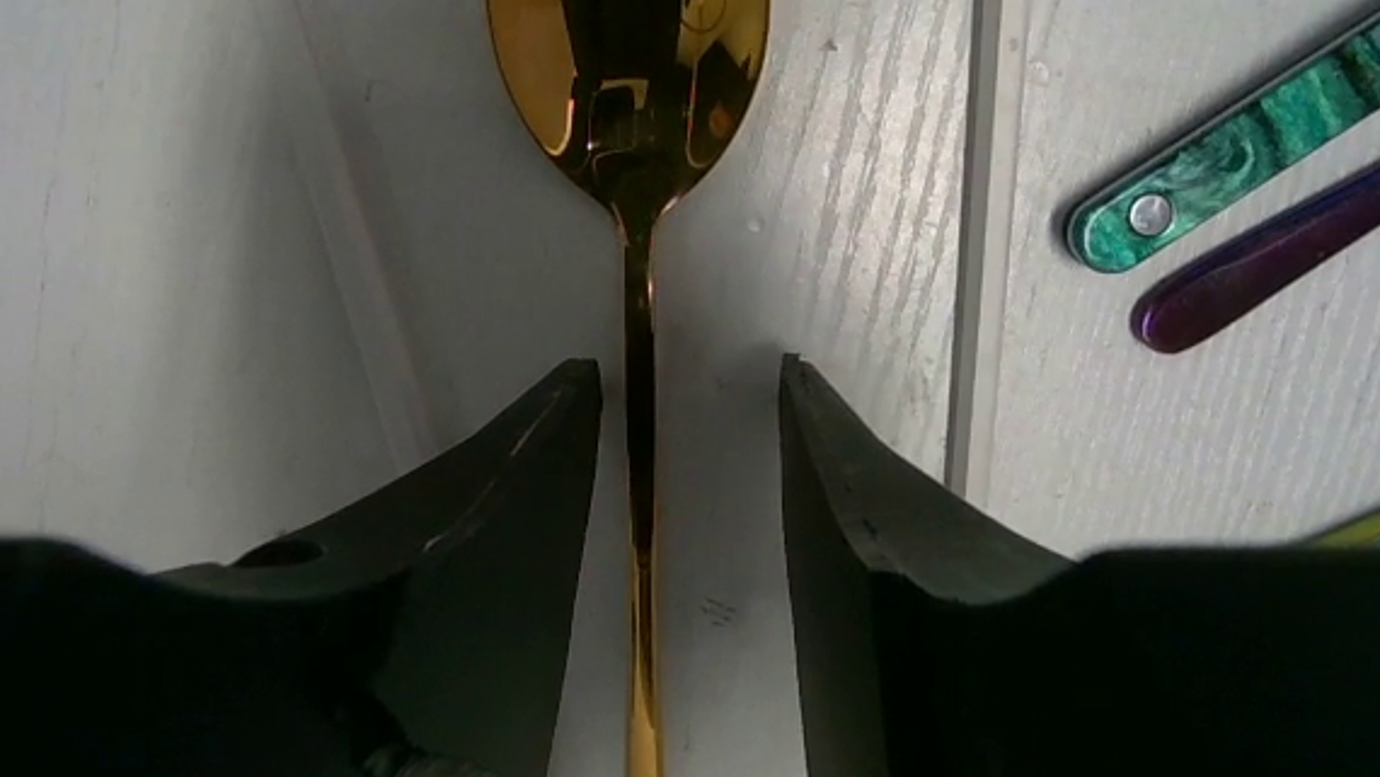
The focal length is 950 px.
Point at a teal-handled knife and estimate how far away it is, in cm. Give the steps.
Position in the image: (1267, 131)
Edge pixels: (1274, 77), (1318, 147)
Apparent size = √((1318 − 1274)² + (147 − 77)²) = 83 px
Physical size ≈ 1.3 cm
Distance = focal length × physical size ÷ apparent size = 950 × 1.3 ÷ 83 = 14.9 cm
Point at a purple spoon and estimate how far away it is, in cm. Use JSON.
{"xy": [1235, 277], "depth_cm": 15.0}
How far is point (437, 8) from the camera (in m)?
0.141
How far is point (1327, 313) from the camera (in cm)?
15.3
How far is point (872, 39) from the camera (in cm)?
14.4
